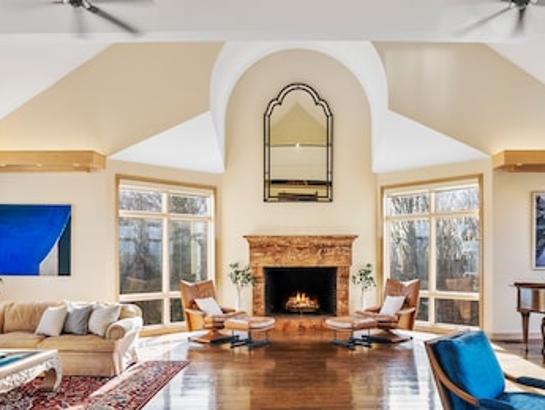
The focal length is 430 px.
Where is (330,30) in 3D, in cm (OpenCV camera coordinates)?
(62, -176, 461)

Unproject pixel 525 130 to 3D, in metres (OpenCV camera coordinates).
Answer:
(4.12, -1.19, 6.92)

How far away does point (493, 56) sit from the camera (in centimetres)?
688

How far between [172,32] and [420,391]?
452 cm

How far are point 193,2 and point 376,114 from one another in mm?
4504

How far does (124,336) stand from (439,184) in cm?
593

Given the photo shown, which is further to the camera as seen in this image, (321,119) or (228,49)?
(321,119)

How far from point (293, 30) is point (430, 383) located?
161 inches

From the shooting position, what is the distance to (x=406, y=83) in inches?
278

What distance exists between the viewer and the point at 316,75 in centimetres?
894

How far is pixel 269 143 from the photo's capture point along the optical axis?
344 inches

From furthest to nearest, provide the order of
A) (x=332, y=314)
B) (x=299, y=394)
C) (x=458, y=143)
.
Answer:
(x=332, y=314), (x=458, y=143), (x=299, y=394)

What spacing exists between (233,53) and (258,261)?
3.76 meters

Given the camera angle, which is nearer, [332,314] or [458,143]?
[458,143]

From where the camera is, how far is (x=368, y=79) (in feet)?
27.1

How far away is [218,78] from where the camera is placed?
25.3 feet

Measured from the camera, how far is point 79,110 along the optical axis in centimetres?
721

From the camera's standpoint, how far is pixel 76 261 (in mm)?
7278

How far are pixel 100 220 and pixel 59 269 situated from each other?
3.38 feet

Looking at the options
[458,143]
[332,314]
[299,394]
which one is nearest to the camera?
[299,394]

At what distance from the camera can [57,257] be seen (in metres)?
7.27

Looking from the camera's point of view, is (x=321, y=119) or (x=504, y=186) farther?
(x=321, y=119)

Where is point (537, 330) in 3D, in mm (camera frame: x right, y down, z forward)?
(4426, 2079, 6774)
